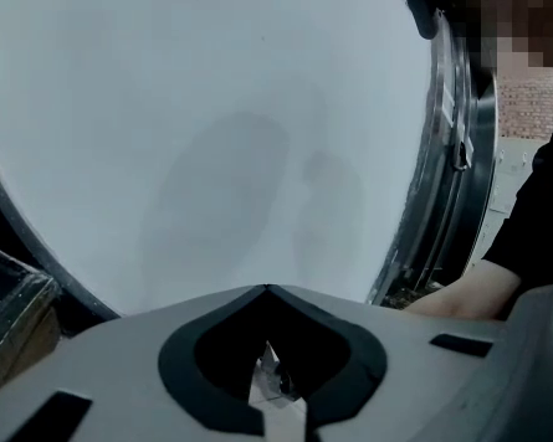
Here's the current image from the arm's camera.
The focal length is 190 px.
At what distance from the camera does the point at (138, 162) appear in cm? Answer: 25 centimeters
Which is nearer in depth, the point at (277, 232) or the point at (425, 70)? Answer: the point at (277, 232)
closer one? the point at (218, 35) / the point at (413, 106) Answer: the point at (218, 35)
